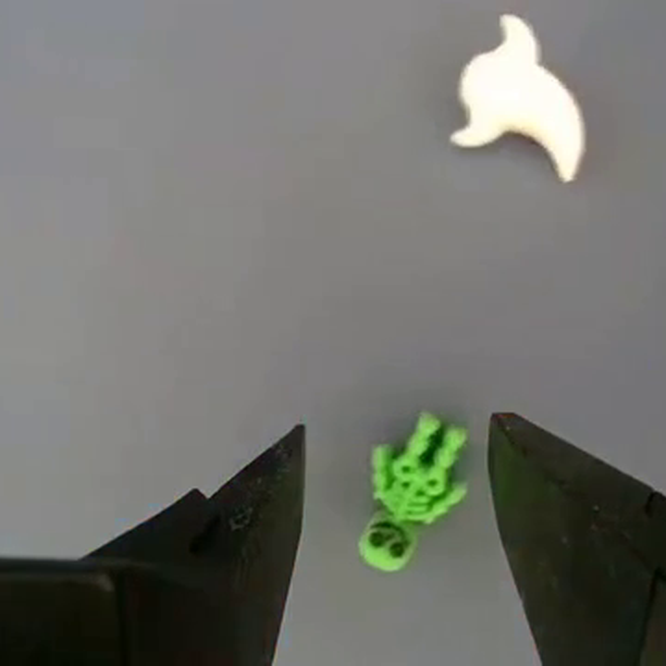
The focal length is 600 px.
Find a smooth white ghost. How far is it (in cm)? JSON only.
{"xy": [517, 100], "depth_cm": 13.0}
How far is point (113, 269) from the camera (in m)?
0.157
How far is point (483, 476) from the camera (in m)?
0.139
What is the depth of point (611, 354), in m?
0.134
